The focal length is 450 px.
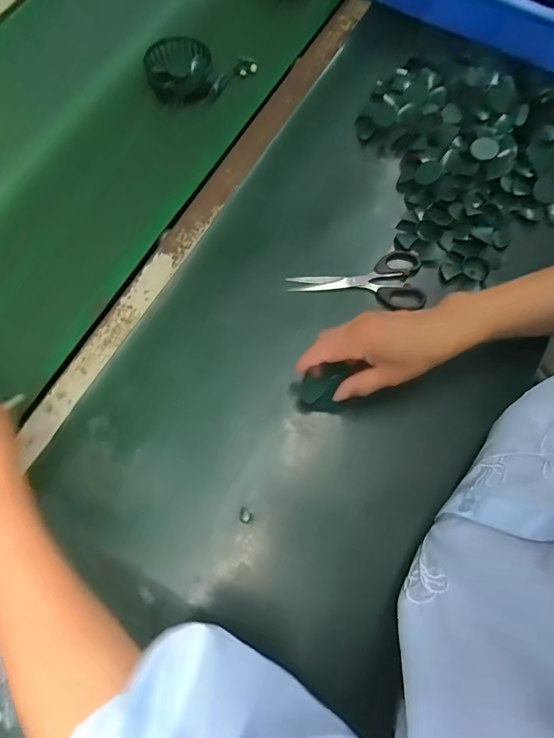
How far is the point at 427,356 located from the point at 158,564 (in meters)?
0.311

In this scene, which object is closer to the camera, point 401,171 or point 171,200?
point 401,171

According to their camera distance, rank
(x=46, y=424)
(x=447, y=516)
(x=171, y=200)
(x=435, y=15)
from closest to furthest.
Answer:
(x=447, y=516), (x=46, y=424), (x=435, y=15), (x=171, y=200)

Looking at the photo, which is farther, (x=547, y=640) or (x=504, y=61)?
(x=504, y=61)

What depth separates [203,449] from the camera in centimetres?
45.4

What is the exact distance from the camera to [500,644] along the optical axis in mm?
244

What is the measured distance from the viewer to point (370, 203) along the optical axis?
0.544 metres

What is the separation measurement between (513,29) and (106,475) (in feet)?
2.426

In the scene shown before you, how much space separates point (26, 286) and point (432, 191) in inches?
35.20

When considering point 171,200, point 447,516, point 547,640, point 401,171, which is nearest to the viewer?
point 547,640

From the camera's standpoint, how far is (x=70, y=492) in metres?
0.426

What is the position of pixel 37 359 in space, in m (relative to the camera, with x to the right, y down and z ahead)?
(-0.594, -0.023, 1.106)

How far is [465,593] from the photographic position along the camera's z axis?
28.3 cm

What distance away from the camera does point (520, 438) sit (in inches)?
13.18

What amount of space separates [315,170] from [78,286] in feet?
2.413

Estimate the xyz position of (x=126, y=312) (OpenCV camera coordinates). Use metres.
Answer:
(-0.168, -0.063, 0.496)

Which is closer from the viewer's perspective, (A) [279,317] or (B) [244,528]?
(B) [244,528]

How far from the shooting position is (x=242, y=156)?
0.582 meters

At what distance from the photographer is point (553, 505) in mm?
278

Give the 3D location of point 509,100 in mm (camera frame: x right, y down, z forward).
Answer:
(276, -319, 529)

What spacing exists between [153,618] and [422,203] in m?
0.531

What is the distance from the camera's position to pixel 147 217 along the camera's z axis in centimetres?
100.7

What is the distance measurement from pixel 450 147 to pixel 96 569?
1.955 ft
